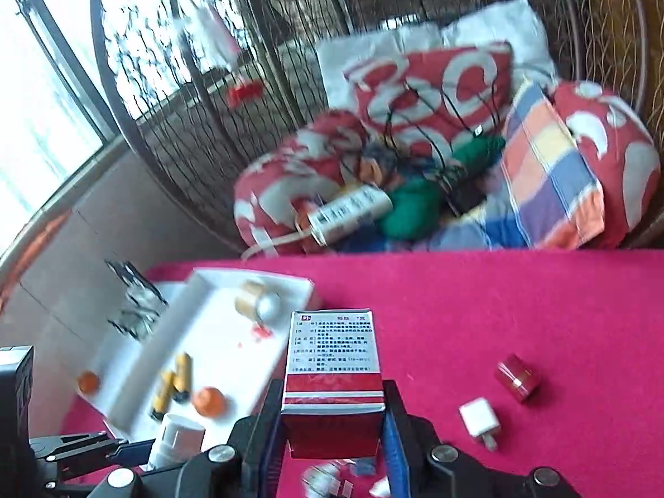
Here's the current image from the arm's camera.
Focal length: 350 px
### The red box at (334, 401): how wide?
About 0.03 m

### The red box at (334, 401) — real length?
About 0.06 m

